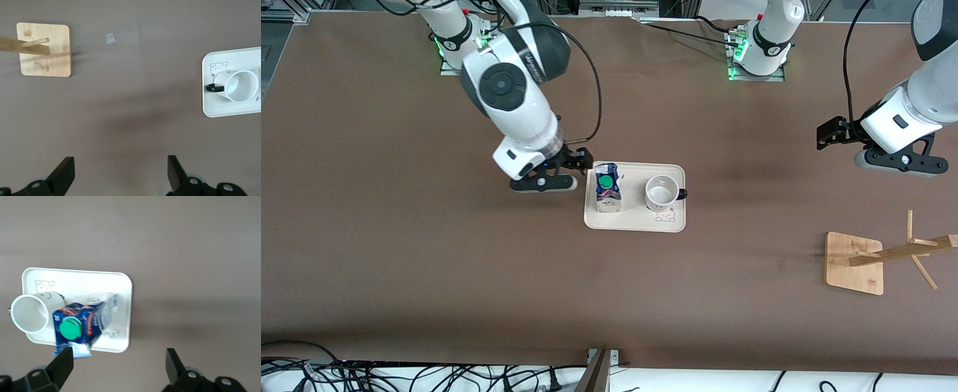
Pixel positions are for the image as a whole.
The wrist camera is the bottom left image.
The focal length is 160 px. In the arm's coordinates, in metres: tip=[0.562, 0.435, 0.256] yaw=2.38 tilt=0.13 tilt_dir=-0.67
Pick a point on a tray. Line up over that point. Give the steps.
Tray: pixel (122, 283)
Spot straight below the gripper: (139, 304)
Gap right in the image ≈ -0.043 m
Gap up in the image ≈ 0.055 m
Image right, in the arm's axes = (cos(yaw), sin(yaw)) = (cos(2.38), sin(2.38)) = (-0.724, 0.690)
Image up, in the arm's axes = (-sin(yaw), cos(yaw)) = (-0.690, -0.724)
Move = gap right × image right + gap up × image up = -0.043 × (-0.724, 0.690) + 0.055 × (-0.690, -0.724) = (-0.007, -0.069) m
New position = tip + move = (0.562, 0.435) + (-0.007, -0.069) = (0.555, 0.366) m
Distance to move = √((-0.007)² + (-0.069)²) = 0.069 m
Lined up before the move (within 0.02 m)? 0.069 ≥ 0.02, so no
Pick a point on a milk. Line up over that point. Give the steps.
Milk: pixel (81, 323)
Spot straight below the gripper: (139, 304)
Gap right in the image ≈ -0.073 m
Gap up in the image ≈ 0.008 m, after correcting for the viewing angle (in raw pixels, the point is below the landing spot)
Image right, in the arm's axes = (cos(yaw), sin(yaw)) = (cos(2.38), sin(2.38)) = (-0.724, 0.690)
Image up, in the arm's axes = (-sin(yaw), cos(yaw)) = (-0.690, -0.724)
Move = gap right × image right + gap up × image up = -0.073 × (-0.724, 0.690) + 0.008 × (-0.690, -0.724) = (0.047, -0.056) m
New position = tip + move = (0.562, 0.435) + (0.047, -0.056) = (0.609, 0.379) m
Distance to move = √(0.047² + (-0.056)²) = 0.073 m
Lined up before the move (within 0.02 m)? 0.073 ≥ 0.02, so no
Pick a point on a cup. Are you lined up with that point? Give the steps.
Cup: pixel (29, 314)
Spot straight below the gripper: (139, 304)
Gap right in the image ≈ -0.283 m
Gap up in the image ≈ -0.019 m
Image right, in the arm's axes = (cos(yaw), sin(yaw)) = (cos(2.38), sin(2.38)) = (-0.724, 0.690)
Image up, in the arm's axes = (-sin(yaw), cos(yaw)) = (-0.690, -0.724)
Move = gap right × image right + gap up × image up = -0.283 × (-0.724, 0.690) + (-0.019) × (-0.690, -0.724) = (0.218, -0.182) m
New position = tip + move = (0.562, 0.435) + (0.218, -0.182) = (0.780, 0.253) m
Distance to move = √(0.218² + (-0.182)²) = 0.284 m
Lined up (within 0.02 m)? 0.284 ≥ 0.02, so no
